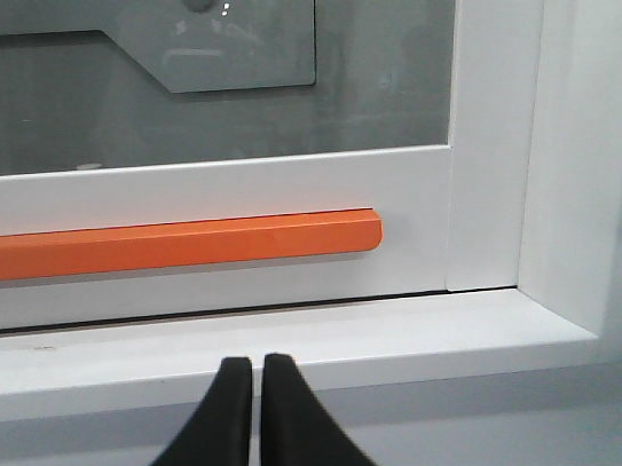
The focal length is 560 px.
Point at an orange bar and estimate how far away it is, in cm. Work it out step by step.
Position in the image: (136, 246)
Endpoints: (133, 225), (137, 270)
Size in pixels = √((137 − 133)² + (270 − 225)²) = 45 px
True size ≈ 3.1 cm
Depth = focal length × true size ÷ size in pixels = 560 × 3.1 ÷ 45 = 38.6 cm
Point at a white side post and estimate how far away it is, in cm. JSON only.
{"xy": [485, 137], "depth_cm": 37.9}
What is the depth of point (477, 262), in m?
0.411
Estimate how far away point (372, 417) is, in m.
0.362
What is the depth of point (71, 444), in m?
0.359
